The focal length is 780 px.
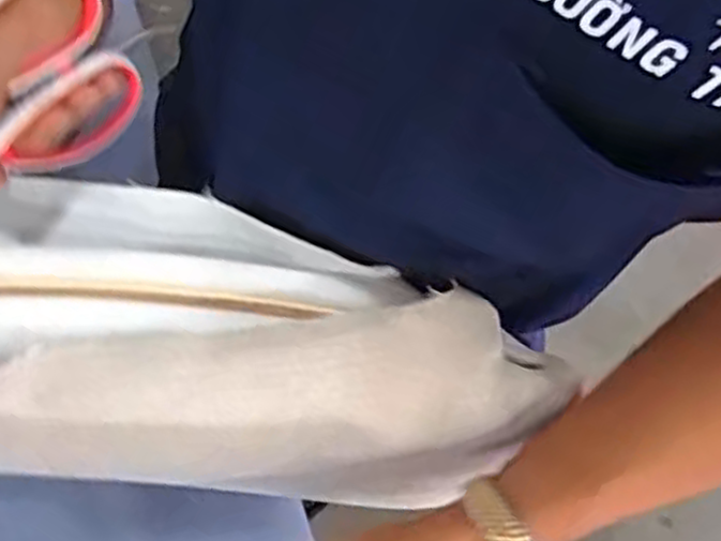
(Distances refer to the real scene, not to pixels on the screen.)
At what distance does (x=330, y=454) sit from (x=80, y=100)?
240mm

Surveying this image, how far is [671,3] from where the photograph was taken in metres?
0.22

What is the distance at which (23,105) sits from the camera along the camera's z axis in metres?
0.37

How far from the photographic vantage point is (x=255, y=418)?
38.9 centimetres

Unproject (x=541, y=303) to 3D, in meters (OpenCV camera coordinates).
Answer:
(0.091, 0.018, 0.459)

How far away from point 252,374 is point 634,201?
0.18m

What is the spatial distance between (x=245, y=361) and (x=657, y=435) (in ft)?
0.61

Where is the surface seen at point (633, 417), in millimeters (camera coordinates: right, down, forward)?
(119, 68, 401)

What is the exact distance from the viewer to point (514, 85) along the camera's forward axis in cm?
25.5

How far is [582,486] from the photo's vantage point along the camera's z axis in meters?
0.40

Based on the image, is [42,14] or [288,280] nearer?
[42,14]

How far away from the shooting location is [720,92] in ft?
0.76

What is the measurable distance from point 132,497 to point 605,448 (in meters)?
0.33

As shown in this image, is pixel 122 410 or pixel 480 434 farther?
pixel 480 434

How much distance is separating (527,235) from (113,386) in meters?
0.20

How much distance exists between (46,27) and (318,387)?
0.22m

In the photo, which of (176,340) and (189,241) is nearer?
(176,340)

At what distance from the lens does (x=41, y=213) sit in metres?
0.42

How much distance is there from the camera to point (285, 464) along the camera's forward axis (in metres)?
0.46

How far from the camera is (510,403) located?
426 mm

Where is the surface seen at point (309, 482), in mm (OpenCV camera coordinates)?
(-37, 135, 502)
